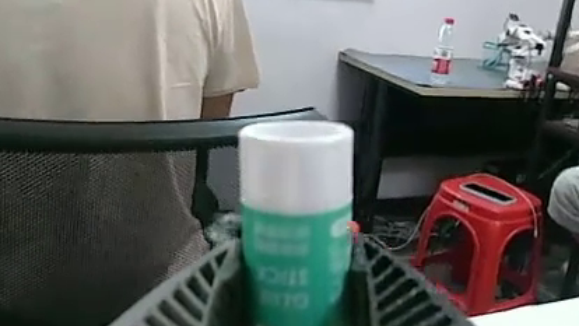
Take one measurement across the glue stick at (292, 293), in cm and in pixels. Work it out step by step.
True span ≈ 1.7 cm
Endpoints: (252, 293), (344, 293)
Span in pixels = 344 − 252 = 92 px
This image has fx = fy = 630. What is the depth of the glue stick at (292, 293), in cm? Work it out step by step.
Distance = focal length × true span ÷ span in pixels = 630 × 1.7 ÷ 92 = 11.6 cm
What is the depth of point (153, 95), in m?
0.680
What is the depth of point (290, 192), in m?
0.106
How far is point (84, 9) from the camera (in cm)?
64.0
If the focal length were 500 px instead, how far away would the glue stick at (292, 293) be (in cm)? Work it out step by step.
Distance = focal length × true span ÷ span in pixels = 500 × 1.7 ÷ 92 = 9.2 cm
